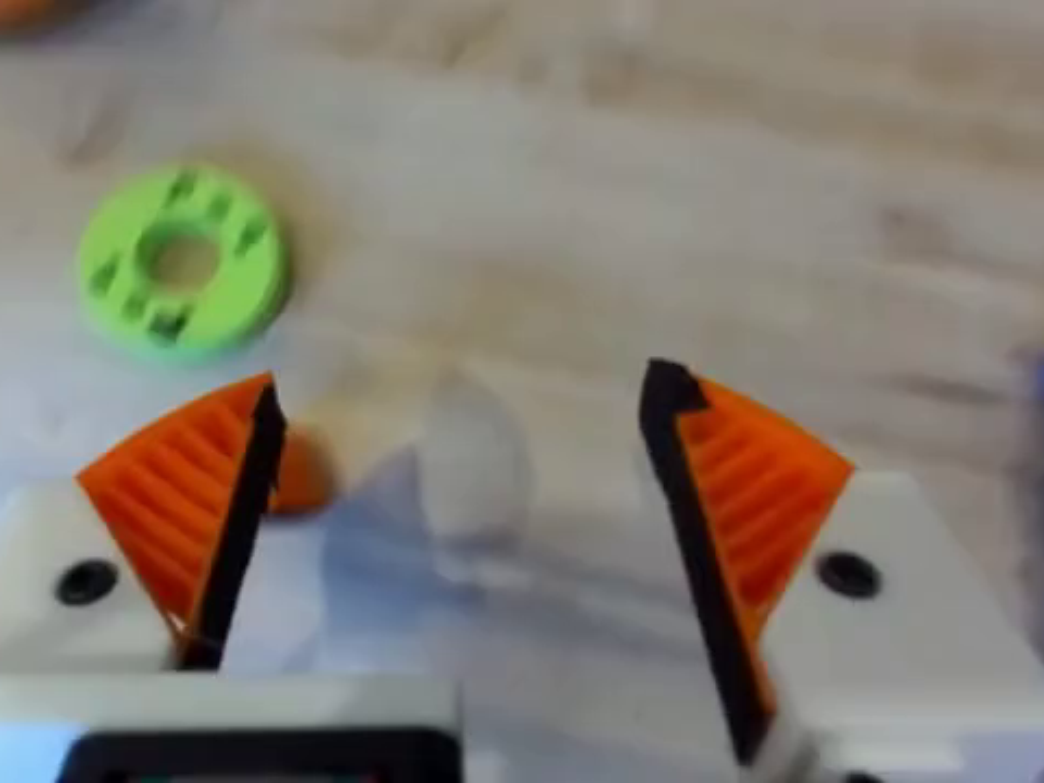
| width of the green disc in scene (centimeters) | 9.0 |
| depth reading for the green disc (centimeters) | 34.5 |
